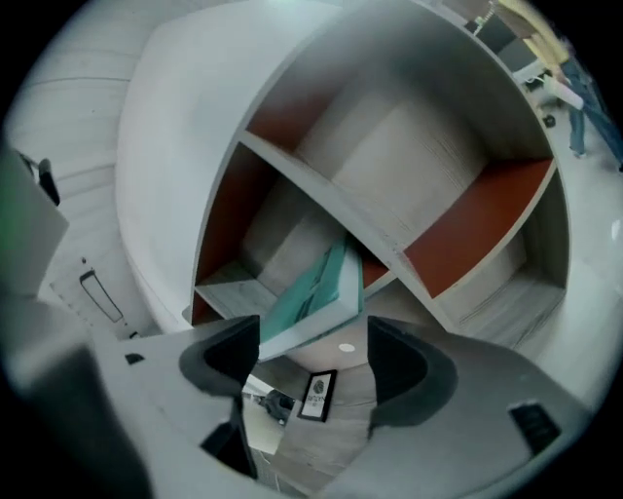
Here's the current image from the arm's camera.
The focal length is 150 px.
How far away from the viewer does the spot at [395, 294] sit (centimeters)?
About 28.3 cm.

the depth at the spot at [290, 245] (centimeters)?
About 30.8 cm.

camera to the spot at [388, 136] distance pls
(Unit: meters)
About 0.177 m.

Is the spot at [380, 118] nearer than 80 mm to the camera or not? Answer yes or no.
No.

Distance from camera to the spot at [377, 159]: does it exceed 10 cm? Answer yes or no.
Yes.

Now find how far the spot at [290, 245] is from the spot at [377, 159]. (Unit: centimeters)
About 22.6 cm.

